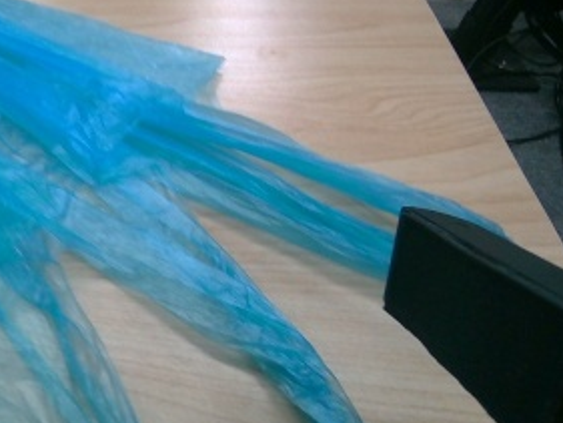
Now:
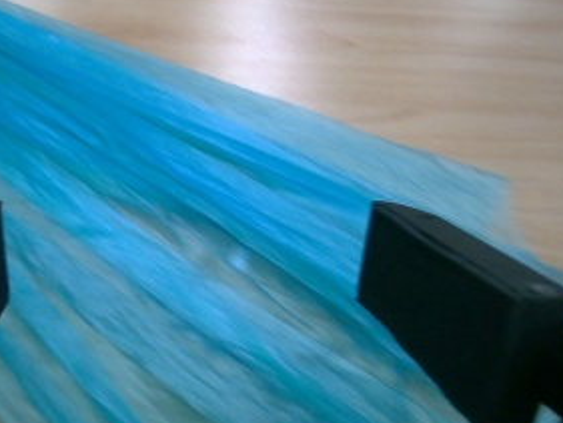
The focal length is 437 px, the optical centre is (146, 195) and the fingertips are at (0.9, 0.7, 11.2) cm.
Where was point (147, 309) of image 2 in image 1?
out of view
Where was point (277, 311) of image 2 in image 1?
[6, 151]
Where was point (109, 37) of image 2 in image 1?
out of view
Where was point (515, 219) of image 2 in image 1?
[222, 87]
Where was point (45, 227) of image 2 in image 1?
out of view
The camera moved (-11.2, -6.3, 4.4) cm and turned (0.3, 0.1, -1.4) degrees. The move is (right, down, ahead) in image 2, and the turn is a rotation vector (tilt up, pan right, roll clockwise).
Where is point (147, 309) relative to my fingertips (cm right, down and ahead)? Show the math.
In image 1: out of view, so can't triangulate
Depth ≈ 15.7 cm
Right of the camera = (x - centre x) * depth / focal length = (147 - 146) * 15.7 / 437 = 0.0 cm
Down from the camera = (y - centre y) * depth / focal length = (309 - 195) * 15.7 / 437 = 4.1 cm
Offset = (right, down, depth) - fingertips = (0.0, 4.1, 15.7) - (0.9, 0.7, 11.2) = (-0.9, 3.4, 4.5) cm
Between the fingers? no
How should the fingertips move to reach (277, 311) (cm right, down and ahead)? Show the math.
In image 1: (6, 151)
Lens distortion: small
Without the rotation = (6, 151) rotated by (-0.3, -0.1, 1.4) degrees = (6, 150)
Disparity in x = 6 - 277 = -271 px
Pixels from centre = 6 - 146 = -140 px
Depth = (focal length * move right - pixels from centre * move ahead) / disparity = (437 * (-11.2) - (-140) * 4.4) / (-271) = (-4894.4 - (-616)) / (-271) = -4278.4 / (-271) = 15.8 cm
Right of the camera = (x - centre x) * depth / focal length = (277 - 146) * 15.8 / 437 = 4.7 cm
Down from the camera = (y - centre y) * depth / focal length = (311 - 195) * 15.8 / 437 = 4.2 cm
Offset = (right, down, depth) - fingertips = (4.7, 4.2, 15.8) - (0.9, 0.7, 11.2) = (3.8, 3.5, 4.6) cm
Between the fingers? no
